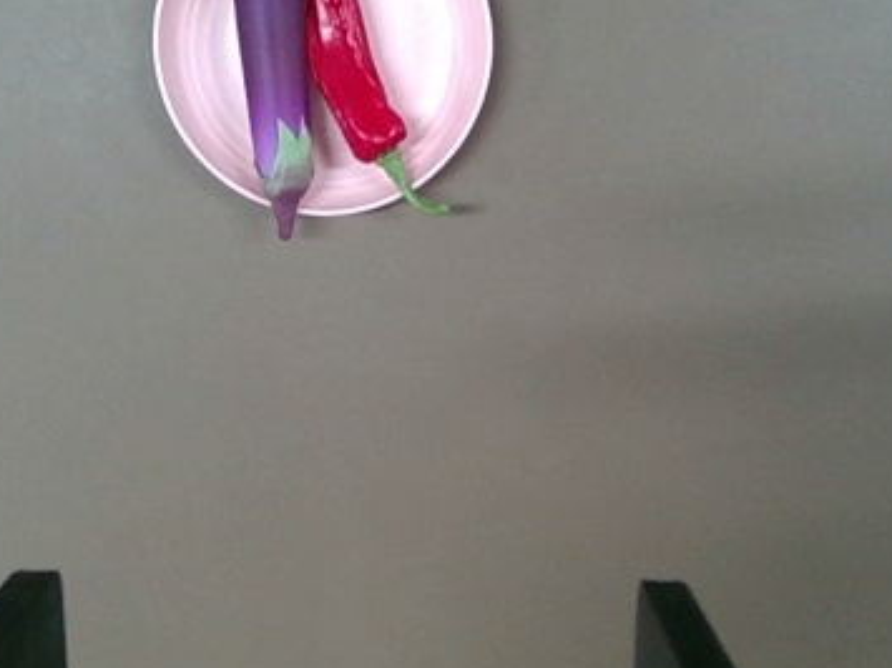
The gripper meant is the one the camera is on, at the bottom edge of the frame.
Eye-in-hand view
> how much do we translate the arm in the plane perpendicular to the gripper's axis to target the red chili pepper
3.1 centimeters to the left and 15.4 centimeters up, then it's aligned.
